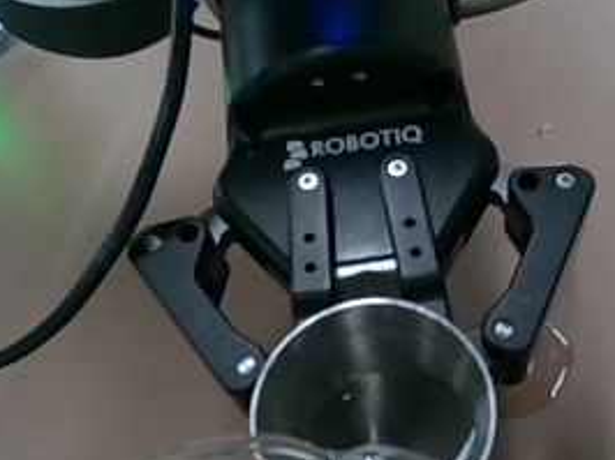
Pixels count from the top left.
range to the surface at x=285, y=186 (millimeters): 237
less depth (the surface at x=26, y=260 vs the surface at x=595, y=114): surface at x=595, y=114
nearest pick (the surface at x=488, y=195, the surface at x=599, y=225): surface at x=488, y=195
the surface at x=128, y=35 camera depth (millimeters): 352
